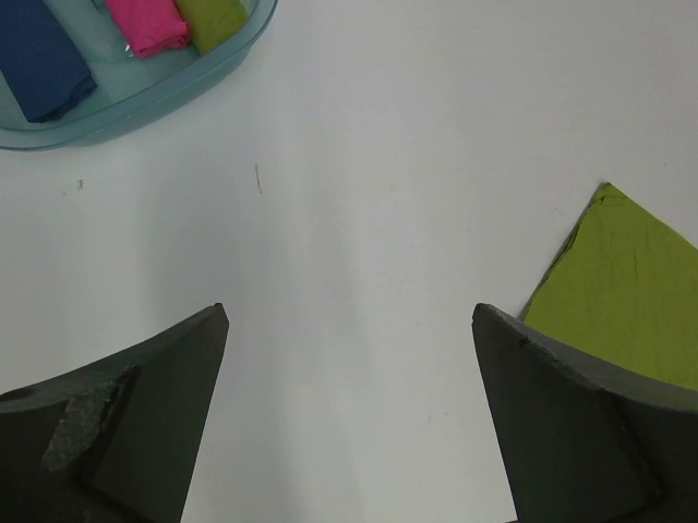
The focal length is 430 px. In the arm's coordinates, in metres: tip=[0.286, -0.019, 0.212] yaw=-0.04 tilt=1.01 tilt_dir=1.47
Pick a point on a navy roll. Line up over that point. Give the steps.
Navy roll: at (49, 78)
Where the gripper would land: (324, 318)
Error right in the picture ~ -0.209 m
Error up in the picture ~ 0.179 m
Picture right, in the arm's axes = (cos(yaw), sin(yaw)) = (cos(-0.04), sin(-0.04)) = (0.999, -0.040)
Picture up, in the arm's axes = (-sin(yaw), cos(yaw)) = (0.040, 0.999)
Move = error right * picture right + error up * picture up = -0.209 * (0.999, -0.040) + 0.179 * (0.040, 0.999) = (-0.202, 0.187) m
Target = tip + move = (0.286, -0.019) + (-0.202, 0.187) = (0.084, 0.168) m
Length of the move = sqrt((-0.202)**2 + 0.187**2) = 0.275 m
Lined up to begin with (within 0.02 m)? 0.275 >= 0.02, so no
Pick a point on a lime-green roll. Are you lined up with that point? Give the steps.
Lime-green roll: at (214, 21)
Where the gripper would land: (324, 318)
Error right in the picture ~ -0.088 m
Error up in the picture ~ 0.230 m
Picture right, in the arm's axes = (cos(yaw), sin(yaw)) = (cos(-0.04), sin(-0.04)) = (0.999, -0.040)
Picture up, in the arm's axes = (-sin(yaw), cos(yaw)) = (0.040, 0.999)
Move = error right * picture right + error up * picture up = -0.088 * (0.999, -0.040) + 0.230 * (0.040, 0.999) = (-0.079, 0.233) m
Target = tip + move = (0.286, -0.019) + (-0.079, 0.233) = (0.207, 0.214) m
Length of the move = sqrt((-0.079)**2 + 0.233**2) = 0.246 m
Lined up (within 0.02 m)? 0.246 >= 0.02, so no
